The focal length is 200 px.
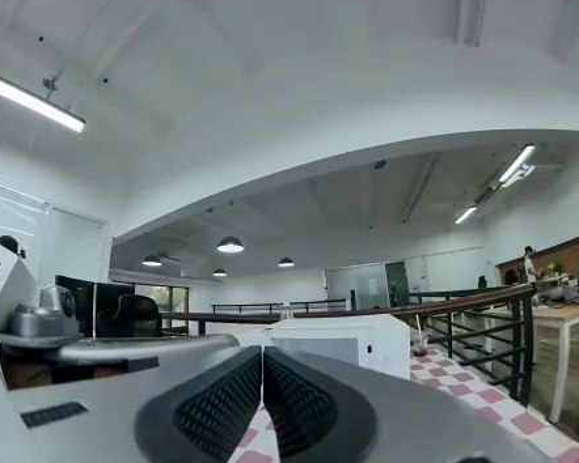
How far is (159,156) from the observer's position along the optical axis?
8.790ft

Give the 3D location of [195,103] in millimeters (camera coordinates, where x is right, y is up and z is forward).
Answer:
(-1307, 1907, 2481)

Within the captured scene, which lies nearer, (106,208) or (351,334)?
(351,334)

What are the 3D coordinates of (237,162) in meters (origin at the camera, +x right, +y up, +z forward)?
(-0.509, 0.702, 1.921)

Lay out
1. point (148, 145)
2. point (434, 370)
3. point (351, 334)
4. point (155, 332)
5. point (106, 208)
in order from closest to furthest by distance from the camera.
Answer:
point (351, 334)
point (434, 370)
point (155, 332)
point (106, 208)
point (148, 145)

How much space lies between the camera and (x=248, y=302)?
5415 millimetres

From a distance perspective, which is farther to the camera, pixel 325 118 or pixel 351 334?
pixel 325 118

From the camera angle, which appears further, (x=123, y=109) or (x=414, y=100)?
(x=123, y=109)

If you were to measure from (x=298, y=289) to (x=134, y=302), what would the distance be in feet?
15.240

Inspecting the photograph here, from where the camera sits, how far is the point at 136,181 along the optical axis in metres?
2.798

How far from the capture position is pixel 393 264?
509.4cm

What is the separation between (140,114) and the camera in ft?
7.616

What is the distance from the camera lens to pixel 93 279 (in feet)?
6.868

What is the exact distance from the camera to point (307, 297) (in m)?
5.206

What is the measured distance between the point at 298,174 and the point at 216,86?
6.267ft

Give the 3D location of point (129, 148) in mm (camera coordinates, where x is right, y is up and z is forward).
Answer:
(-2778, 1570, 2766)

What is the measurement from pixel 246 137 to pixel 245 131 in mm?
113

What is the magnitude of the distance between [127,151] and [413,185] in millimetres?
5841

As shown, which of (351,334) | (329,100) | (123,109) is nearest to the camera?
(351,334)

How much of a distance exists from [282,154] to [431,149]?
4.126 feet

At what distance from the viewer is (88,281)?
100.8cm

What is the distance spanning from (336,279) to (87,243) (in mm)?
5751

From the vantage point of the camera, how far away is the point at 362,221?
18.362 feet
